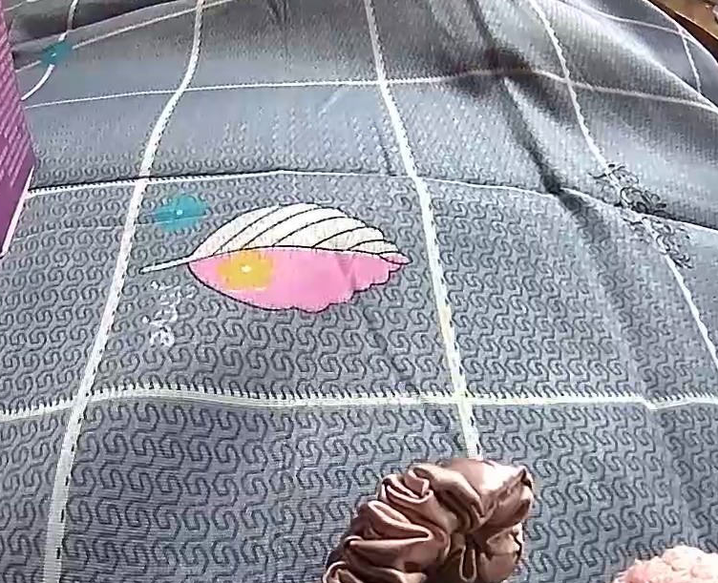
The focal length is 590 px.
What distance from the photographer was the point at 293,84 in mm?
293

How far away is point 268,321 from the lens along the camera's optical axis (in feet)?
0.558

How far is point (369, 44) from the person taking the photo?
1.065 ft

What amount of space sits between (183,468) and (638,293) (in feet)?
0.556

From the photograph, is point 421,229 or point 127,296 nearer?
point 127,296

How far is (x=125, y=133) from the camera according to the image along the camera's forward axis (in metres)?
0.247

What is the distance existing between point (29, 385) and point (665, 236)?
248 mm

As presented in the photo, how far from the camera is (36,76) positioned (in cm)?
32.5

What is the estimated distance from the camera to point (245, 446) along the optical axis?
14.0 centimetres

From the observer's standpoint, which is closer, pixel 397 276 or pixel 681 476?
pixel 681 476

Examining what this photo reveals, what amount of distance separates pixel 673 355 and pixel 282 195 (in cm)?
15.1

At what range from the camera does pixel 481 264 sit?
201 millimetres

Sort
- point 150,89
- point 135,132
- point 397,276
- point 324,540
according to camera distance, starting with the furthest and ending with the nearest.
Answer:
point 150,89 > point 135,132 > point 397,276 > point 324,540

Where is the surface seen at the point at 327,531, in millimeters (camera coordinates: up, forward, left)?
(-55, 127, 8)

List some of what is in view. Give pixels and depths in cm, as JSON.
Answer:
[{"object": "mauve satin scrunchie", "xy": [424, 541], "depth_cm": 9.6}]

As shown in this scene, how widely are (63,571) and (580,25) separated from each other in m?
0.387

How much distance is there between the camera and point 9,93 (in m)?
0.185

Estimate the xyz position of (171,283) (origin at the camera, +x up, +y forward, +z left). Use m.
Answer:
(0.004, 0.178, 0.058)
